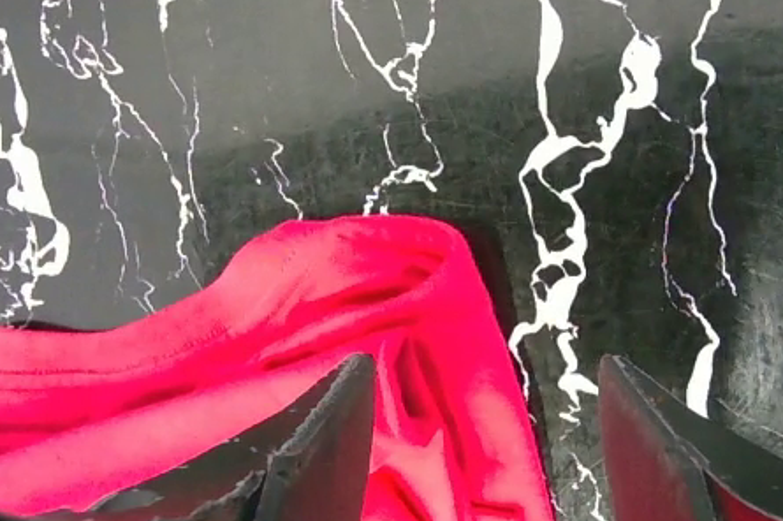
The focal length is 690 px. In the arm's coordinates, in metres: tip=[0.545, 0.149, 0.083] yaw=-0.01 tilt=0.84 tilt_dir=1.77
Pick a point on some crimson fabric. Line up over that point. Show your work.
Crimson fabric: pixel (46, 421)
Going straight down, the gripper lands at: (536, 334)
Error right in the image: about -0.176 m
Error up in the image: about -0.035 m
Image right, in the arm's axes = (cos(yaw), sin(yaw)) = (cos(-0.01), sin(-0.01)) = (1.000, -0.010)
Image up, in the arm's axes = (-sin(yaw), cos(yaw)) = (0.010, 1.000)
Move = error right * image right + error up * image up = -0.176 * (1.000, -0.010) + (-0.035) * (0.010, 1.000) = (-0.176, -0.033) m
Goal = tip + move = (0.545, 0.149) + (-0.176, -0.033) = (0.369, 0.116) m
Distance to move = sqrt((-0.176)^2 + (-0.033)^2) = 0.179 m
Lined up before the move (within 0.02 m)? 0.179 >= 0.02, so no
